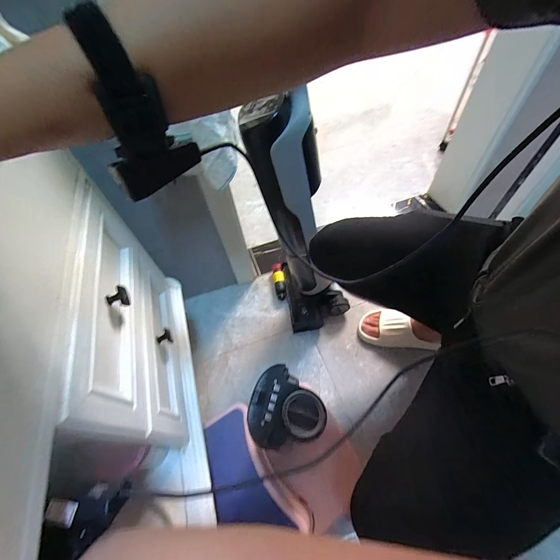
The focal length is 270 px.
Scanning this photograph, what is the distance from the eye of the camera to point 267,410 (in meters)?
0.37

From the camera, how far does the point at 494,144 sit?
867mm

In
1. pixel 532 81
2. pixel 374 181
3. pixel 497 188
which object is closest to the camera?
pixel 532 81

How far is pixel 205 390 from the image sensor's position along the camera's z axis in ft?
2.60

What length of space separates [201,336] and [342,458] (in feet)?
1.77

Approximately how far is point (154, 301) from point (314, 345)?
0.52 metres

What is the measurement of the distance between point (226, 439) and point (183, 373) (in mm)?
153

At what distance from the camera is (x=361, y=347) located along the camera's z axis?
83.7 centimetres

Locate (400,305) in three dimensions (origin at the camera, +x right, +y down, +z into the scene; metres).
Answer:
(0.248, 0.052, 0.546)

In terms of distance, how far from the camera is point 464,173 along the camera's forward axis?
1.02 metres

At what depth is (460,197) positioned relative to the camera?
104.8 centimetres

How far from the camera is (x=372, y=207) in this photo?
4.124ft

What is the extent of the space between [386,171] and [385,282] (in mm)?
982

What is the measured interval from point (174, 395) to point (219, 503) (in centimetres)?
19.3

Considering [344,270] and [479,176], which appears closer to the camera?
[344,270]

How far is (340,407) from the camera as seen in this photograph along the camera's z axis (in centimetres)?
74.5

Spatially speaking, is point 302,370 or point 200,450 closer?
point 200,450

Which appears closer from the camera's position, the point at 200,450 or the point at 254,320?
the point at 200,450

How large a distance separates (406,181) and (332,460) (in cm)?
118.3

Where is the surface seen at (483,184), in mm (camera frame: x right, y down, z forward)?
(180, -85, 236)

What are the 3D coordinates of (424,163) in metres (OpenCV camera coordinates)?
(0.719, -0.577, 1.322)

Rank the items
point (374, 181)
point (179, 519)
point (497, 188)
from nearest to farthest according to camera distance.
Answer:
point (179, 519)
point (497, 188)
point (374, 181)

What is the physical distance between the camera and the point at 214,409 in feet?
2.50
